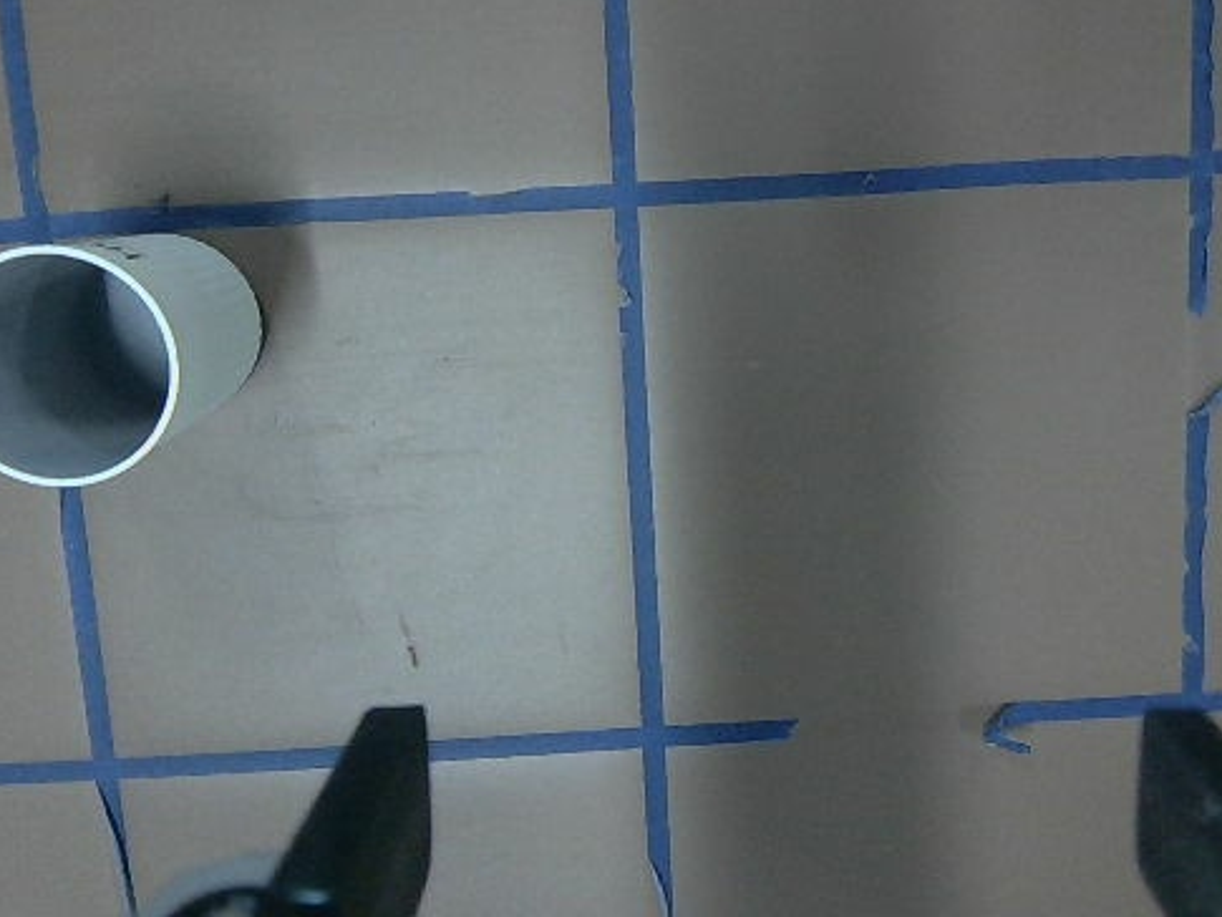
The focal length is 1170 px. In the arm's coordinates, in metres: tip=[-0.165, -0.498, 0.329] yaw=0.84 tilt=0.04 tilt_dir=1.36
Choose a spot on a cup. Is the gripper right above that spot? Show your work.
Cup: pixel (64, 361)
Going straight down, the gripper lands at: (693, 380)
Error right in the image: about -0.250 m
Error up in the image: about 0.017 m
Image right, in the arm's axes = (cos(yaw), sin(yaw)) = (cos(0.84), sin(0.84)) = (0.667, 0.745)
Image up, in the arm's axes = (-sin(yaw), cos(yaw)) = (-0.745, 0.667)
Move = error right * image right + error up * image up = -0.250 * (0.667, 0.745) + 0.017 * (-0.745, 0.667) = (-0.179, -0.175) m
Target = tip + move = (-0.165, -0.498) + (-0.179, -0.175) = (-0.344, -0.673) m
Length of the move = sqrt((-0.179)^2 + (-0.175)^2) = 0.250 m
Lined up (within 0.02 m)? 0.250 >= 0.02, so no
